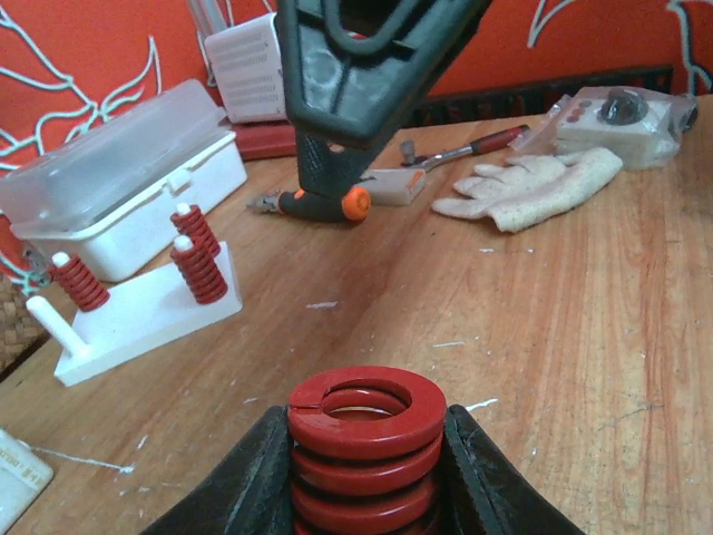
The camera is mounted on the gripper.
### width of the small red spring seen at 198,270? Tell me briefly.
28 millimeters

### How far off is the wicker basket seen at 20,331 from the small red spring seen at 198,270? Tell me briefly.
Close to 191 millimeters.

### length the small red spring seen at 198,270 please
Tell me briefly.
Somewhere around 62 millimeters.

